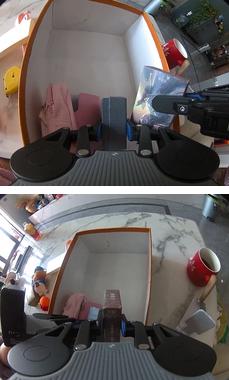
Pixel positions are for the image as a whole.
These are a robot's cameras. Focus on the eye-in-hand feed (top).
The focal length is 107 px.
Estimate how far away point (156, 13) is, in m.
1.185
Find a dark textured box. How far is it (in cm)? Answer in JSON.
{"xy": [114, 114], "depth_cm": 13.4}
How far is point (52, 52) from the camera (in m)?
0.185
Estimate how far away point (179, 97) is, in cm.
8.8
